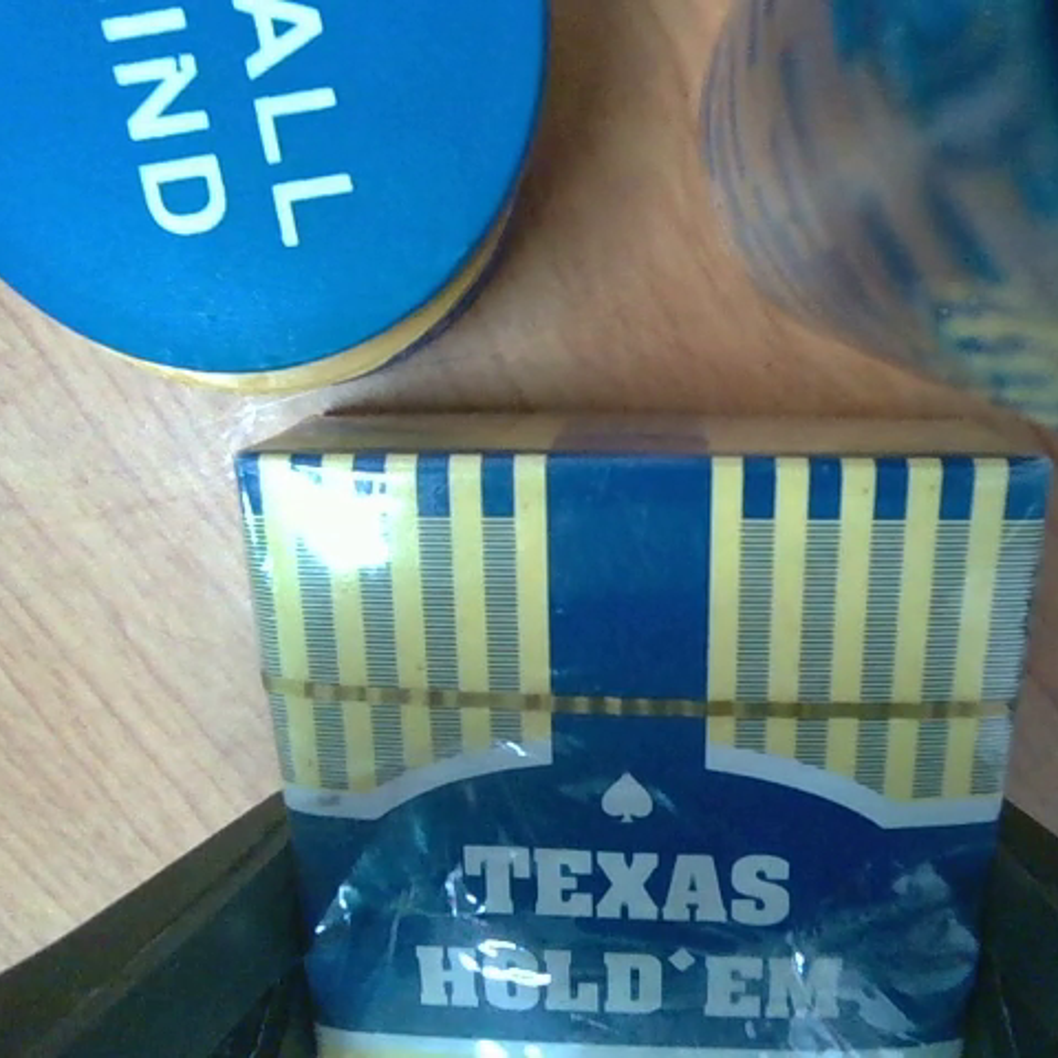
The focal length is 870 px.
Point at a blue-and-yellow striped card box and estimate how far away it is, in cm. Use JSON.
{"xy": [644, 695], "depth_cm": 6.7}
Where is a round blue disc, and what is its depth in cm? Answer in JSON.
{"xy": [221, 186], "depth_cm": 6.2}
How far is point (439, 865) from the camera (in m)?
0.07
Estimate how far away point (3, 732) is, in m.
0.10
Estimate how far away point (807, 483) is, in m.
0.06
